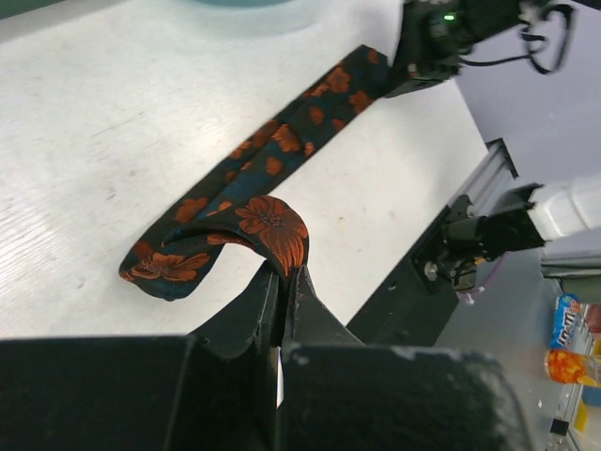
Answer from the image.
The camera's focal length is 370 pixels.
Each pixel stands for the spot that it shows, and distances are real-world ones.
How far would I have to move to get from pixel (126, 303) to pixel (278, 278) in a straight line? Best guess: 24.0 cm.
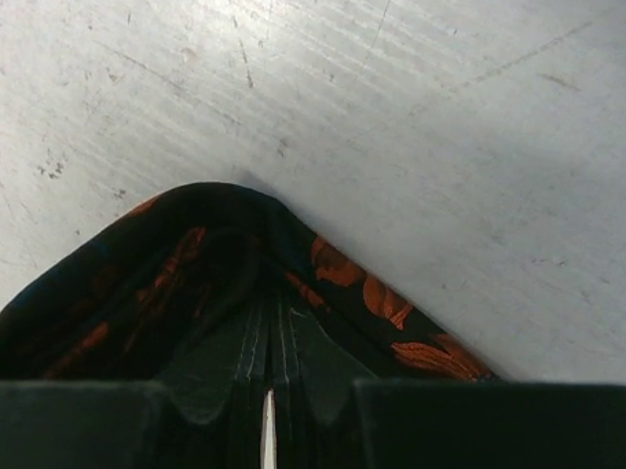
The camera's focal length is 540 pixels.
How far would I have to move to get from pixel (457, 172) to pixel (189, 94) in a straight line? Best guess: 6.6 cm.
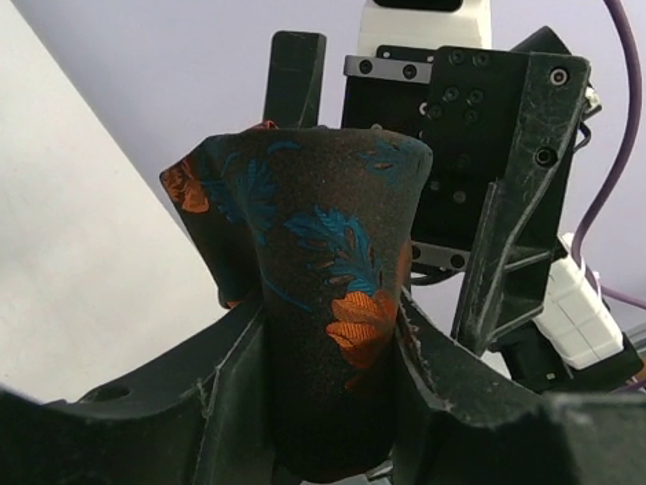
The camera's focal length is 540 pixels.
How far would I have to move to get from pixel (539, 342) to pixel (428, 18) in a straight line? Best guess: 36.7 cm.
